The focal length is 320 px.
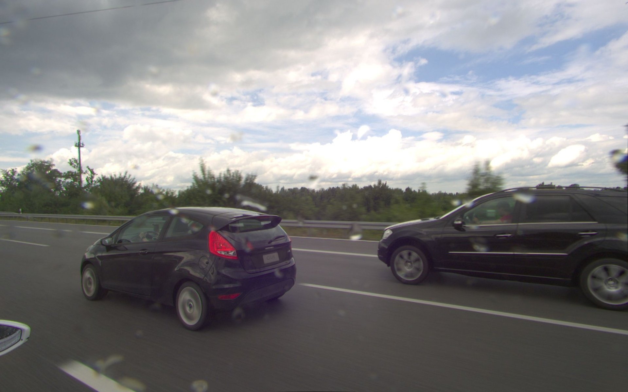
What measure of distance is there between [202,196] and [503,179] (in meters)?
21.6

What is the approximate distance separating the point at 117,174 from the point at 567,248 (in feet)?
150

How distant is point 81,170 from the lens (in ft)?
198

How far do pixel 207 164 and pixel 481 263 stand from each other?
23882 mm

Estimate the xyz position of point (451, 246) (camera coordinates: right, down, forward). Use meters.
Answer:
(2.56, 0.81, 6.02)

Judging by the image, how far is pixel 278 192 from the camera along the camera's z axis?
91.1ft

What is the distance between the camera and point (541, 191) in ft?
17.7

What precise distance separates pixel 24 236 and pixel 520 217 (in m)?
20.4

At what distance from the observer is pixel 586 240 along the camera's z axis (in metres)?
4.70

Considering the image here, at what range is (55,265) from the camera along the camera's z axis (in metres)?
8.11

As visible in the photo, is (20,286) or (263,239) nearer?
(263,239)

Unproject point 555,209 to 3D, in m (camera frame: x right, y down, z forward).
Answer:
(3.97, 0.12, 5.27)

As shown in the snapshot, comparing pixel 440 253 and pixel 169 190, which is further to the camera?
pixel 169 190

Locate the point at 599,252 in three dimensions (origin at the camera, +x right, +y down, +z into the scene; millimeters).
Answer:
(4143, 703, 4674)

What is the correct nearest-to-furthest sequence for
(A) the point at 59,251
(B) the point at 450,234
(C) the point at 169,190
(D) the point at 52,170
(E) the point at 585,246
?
1. (E) the point at 585,246
2. (B) the point at 450,234
3. (A) the point at 59,251
4. (C) the point at 169,190
5. (D) the point at 52,170

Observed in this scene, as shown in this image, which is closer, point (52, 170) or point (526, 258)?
point (526, 258)

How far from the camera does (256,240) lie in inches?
136

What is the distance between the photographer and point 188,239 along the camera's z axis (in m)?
4.37

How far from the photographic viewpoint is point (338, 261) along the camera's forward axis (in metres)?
8.63

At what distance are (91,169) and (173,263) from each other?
69.0 m

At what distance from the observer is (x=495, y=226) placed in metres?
5.36

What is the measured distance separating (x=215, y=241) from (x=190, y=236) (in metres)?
0.81

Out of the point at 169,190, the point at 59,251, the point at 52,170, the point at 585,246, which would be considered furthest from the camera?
the point at 52,170
